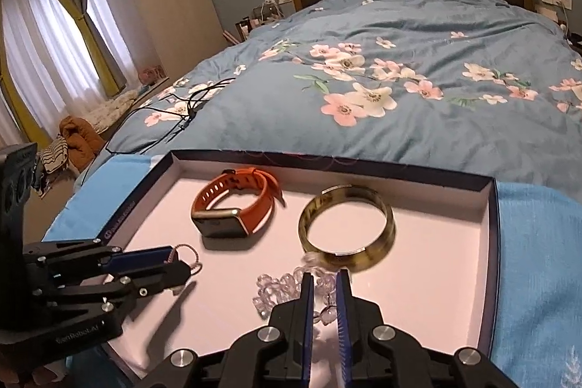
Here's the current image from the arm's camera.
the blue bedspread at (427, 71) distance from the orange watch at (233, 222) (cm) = 60.8
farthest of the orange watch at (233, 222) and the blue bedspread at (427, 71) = blue bedspread
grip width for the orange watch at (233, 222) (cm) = 7.0
